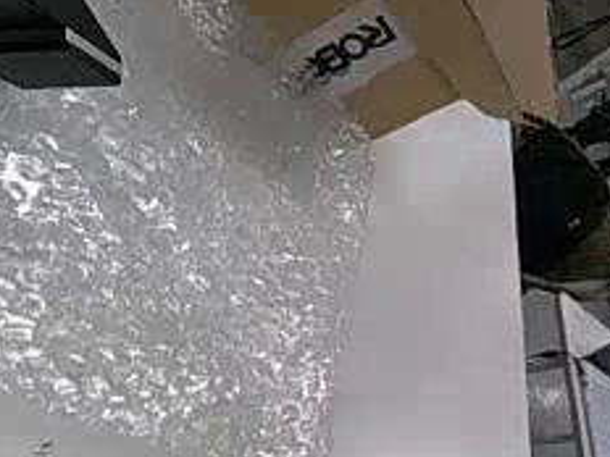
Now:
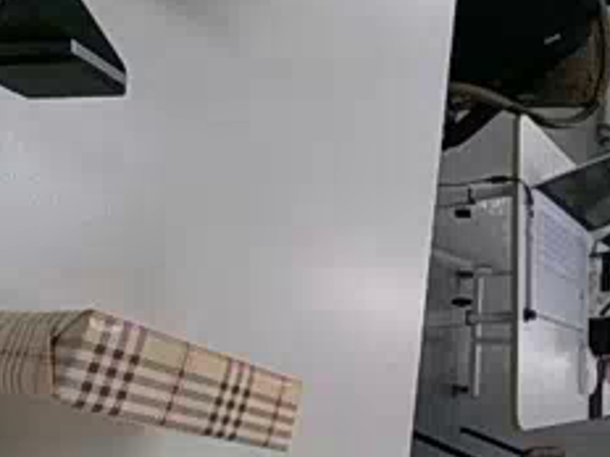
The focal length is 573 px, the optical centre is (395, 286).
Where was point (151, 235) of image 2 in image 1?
[338, 448]
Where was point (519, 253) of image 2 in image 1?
[580, 425]
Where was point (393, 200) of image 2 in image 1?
[496, 392]
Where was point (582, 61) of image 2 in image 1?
[600, 239]
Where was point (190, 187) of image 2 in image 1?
[361, 402]
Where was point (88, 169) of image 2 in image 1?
[297, 396]
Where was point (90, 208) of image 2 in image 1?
[299, 430]
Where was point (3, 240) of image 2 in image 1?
out of view
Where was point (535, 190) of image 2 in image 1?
[583, 361]
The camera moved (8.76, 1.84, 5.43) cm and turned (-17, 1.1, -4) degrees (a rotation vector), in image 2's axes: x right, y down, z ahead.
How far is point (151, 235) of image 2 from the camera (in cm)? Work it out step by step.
Same point in image 1: (338, 448)
Lens distortion: small
Without the rotation = (338, 448) rotated by (17, -1.1, 4) degrees = (324, 270)
Disparity in x = 324 − 151 = 173 px
Pixels from centre = 324 − 395 = -71 px
Depth = (focal length × move right − pixels from centre × move ahead) / disparity = (573 × 8.76 − (-71) × 5.43) / 173 = (5019.48 − (-385.53)) / 173 = 5405.01 / 173 = 31.2 cm
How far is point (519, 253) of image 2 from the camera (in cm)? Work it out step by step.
Same point in image 1: (580, 425)
Lens distortion: small
Without the rotation = (580, 425) rotated by (17, -1.1, 4) degrees = (559, 264)
Disparity in x = 559 − 519 = 40 px
Pixels from centre = 559 − 395 = 164 px
Depth = (focal length × move right − pixels from centre × move ahead) / disparity = (573 × 8.76 − 164 × 5.43) / 40 = (5019.48 − 890.52) / 40 = 4128.96 / 40 = 103.2 cm
